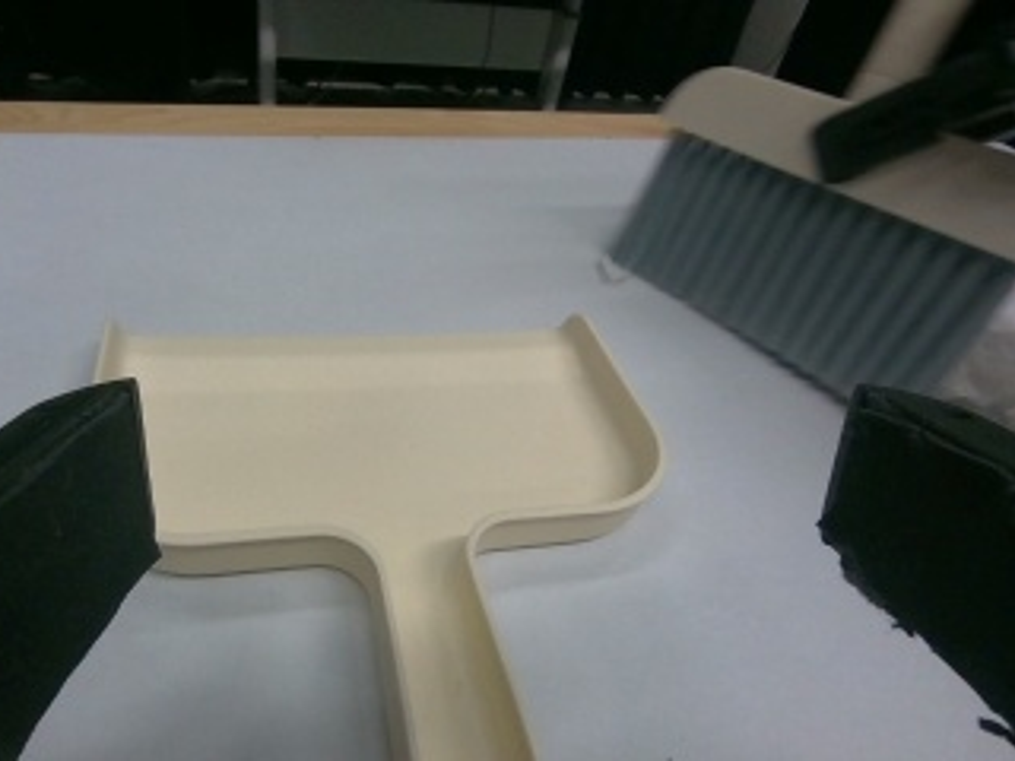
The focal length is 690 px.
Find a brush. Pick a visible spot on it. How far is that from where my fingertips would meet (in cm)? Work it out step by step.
Where the fingertips would meet: at (480, 426), depth ≈ 11.4 cm
Brush: at (857, 274), depth ≈ 26.5 cm
Ahead = object depth - fingertip depth = 26.5 - 11.4 = 15.1 cm
Right of the fingertips ≈ 16.0 cm
Down from the fingertips ≈ -4.9 cm
Straight-line distance = sqrt(ahead^2 + right^2 + down^2) = sqrt(15.1^2 + 16.0^2 + (-4.9)^2) = 22.5 cm
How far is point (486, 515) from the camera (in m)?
0.212
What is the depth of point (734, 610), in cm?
19.9
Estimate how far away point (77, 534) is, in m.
0.074
